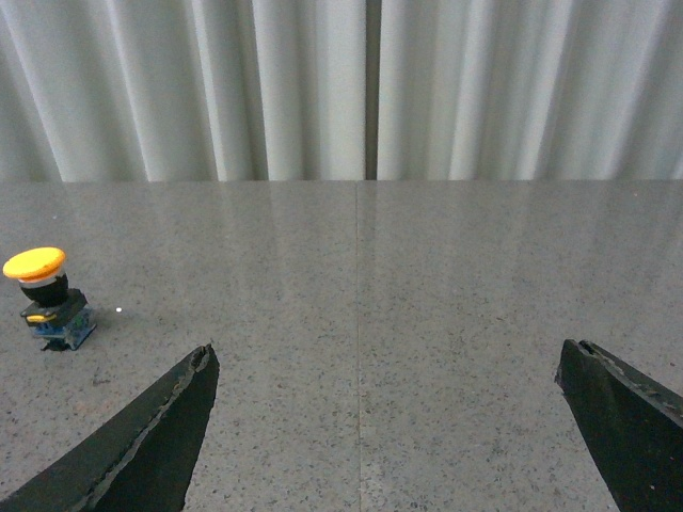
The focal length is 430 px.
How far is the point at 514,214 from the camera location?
0.573m

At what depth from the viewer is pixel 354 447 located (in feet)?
0.878

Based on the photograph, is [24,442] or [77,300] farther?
[77,300]

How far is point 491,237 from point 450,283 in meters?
0.125

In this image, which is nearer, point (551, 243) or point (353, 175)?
point (551, 243)

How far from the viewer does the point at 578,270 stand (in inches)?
17.74

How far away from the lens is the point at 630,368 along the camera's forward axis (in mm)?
86

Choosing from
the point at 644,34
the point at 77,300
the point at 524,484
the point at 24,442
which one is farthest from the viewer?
the point at 644,34

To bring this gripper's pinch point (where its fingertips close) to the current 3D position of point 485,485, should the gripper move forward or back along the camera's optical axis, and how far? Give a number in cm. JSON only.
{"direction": "forward", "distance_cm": 14.5}

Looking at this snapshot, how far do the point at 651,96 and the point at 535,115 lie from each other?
179mm

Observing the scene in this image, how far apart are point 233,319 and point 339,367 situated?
0.371 ft

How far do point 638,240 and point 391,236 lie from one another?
29.8cm

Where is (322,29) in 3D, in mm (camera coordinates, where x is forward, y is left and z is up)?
(607, 27, 334)

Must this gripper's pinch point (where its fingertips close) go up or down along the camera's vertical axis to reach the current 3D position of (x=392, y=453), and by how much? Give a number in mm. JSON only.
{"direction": "down", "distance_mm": 98}

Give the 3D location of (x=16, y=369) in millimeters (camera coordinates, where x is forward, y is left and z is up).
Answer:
(326, 252, -84)

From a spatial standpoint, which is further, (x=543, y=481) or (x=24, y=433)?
(x=24, y=433)

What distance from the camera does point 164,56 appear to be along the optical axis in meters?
0.638

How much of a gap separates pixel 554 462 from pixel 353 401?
0.131m

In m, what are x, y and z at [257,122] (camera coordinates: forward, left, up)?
(0.688, 0.137, 0.226)

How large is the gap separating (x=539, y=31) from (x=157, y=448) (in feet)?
2.364

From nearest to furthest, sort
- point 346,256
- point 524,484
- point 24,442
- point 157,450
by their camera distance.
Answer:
point 157,450
point 524,484
point 24,442
point 346,256

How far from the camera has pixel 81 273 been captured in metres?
0.447

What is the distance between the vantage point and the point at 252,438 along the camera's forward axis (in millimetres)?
273

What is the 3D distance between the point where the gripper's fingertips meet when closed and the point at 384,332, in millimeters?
269

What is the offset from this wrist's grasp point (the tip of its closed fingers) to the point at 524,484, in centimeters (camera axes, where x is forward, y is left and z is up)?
(14.5, -9.9, -10.8)

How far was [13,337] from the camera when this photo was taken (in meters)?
0.359

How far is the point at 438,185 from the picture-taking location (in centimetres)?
67.1
